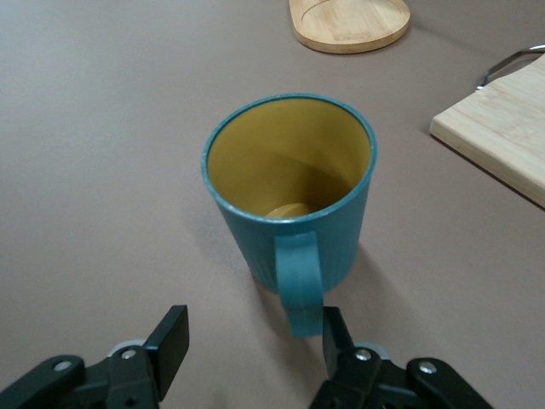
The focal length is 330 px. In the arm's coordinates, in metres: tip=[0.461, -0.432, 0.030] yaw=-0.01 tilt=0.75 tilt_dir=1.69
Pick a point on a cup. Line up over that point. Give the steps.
Cup: at (289, 179)
Going straight down, the gripper lands at: (265, 351)
Gap right in the picture ≈ 0.021 m
Gap up in the picture ≈ 0.101 m
Picture right, in the arm's axes = (cos(yaw), sin(yaw)) = (cos(-0.01), sin(-0.01)) = (1.000, -0.010)
Picture up, in the arm's axes = (-sin(yaw), cos(yaw)) = (0.010, 1.000)
Move = gap right × picture right + gap up × picture up = 0.021 × (1.000, -0.010) + 0.101 × (0.010, 1.000) = (0.022, 0.101) m
Target = tip + move = (0.461, -0.432) + (0.022, 0.101) = (0.483, -0.331) m
Length of the move = √(0.022² + 0.101²) = 0.103 m
Lined up already (within 0.02 m)? 0.103 ≥ 0.02, so no
